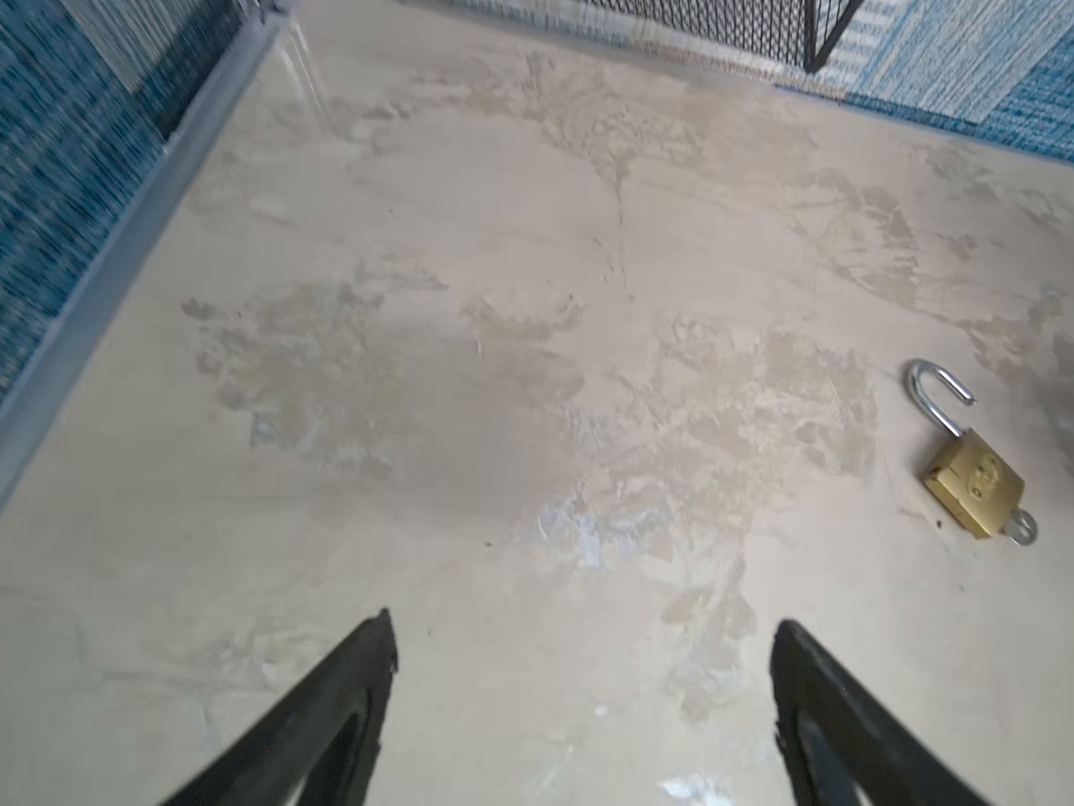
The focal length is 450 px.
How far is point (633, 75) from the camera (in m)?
0.358
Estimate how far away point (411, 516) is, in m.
0.218
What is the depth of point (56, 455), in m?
0.206
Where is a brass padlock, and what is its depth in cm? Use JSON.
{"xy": [968, 477], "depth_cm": 25.2}
